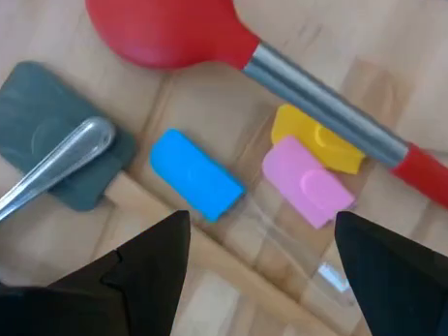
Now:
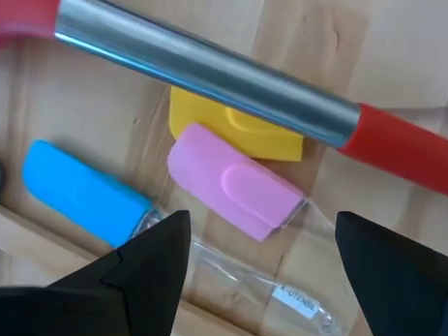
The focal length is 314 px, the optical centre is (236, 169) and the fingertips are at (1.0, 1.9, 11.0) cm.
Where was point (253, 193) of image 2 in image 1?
[321, 192]
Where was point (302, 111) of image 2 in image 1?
[374, 141]
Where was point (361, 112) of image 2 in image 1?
[409, 148]
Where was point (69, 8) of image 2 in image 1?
[260, 55]
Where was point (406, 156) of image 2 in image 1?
[432, 180]
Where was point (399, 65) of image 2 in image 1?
[431, 121]
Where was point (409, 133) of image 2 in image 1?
[437, 165]
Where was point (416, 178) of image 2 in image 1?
[433, 196]
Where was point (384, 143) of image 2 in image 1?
[420, 170]
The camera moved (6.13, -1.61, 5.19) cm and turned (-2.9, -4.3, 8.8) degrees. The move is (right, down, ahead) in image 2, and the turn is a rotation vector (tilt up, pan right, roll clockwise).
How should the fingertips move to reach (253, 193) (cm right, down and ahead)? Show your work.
Match in image 1: (321, 192)
Lens distortion: small
Corrected for the turn = (321, 192) rotated by (2.9, 4.3, -8.8) degrees = (348, 161)
Parallax in x = 348 − 253 = 95 px
Pixels from centre = 348 − 236 = 112 px
Depth = (focal length × move right − pixels from centre × move ahead) / parallax = (314 × 6.13 − 112 × 5.19) / 95 = (1924.82 − 581.28) / 95 = 1343.54 / 95 = 14.1 cm
Right of the camera = (x − centre x) × depth / focal length = (253 − 236) × 14.1 / 314 = 0.8 cm
Down from the camera = (y − centre y) × depth / focal length = (193 − 169) × 14.1 / 314 = 1.1 cm
Offset = (right, down, depth) − fingertips = (0.8, 1.1, 14.1) − (1.0, 1.9, 11.0) = (-0.2, -0.8, 3.1) cm
Would closing now pinch that exact spot? no
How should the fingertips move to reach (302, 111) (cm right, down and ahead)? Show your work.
Match in image 1: (374, 141)
Lens distortion: small
Corrected for the turn = (374, 141) rotated by (2.9, 4.3, -8.8) degrees = (397, 100)
Parallax in x = 397 − 302 = 95 px
Pixels from centre = 397 − 236 = 161 px
Depth = (focal length × move right − pixels from centre × move ahead) / parallax = (314 × 6.13 − 161 × 5.19) / 95 = (1924.82 − 835.59) / 95 = 1089.23 / 95 = 11.5 cm
Right of the camera = (x − centre x) × depth / focal length = (302 − 236) × 11.5 / 314 = 2.4 cm
Down from the camera = (y − centre y) × depth / focal length = (111 − 169) × 11.5 / 314 = -2.1 cm
Offset = (right, down, depth) − fingertips = (2.4, -2.1, 11.5) − (1.0, 1.9, 11.0) = (1.4, -4.0, 0.5) cm
Would closing now pinch that exact spot? no
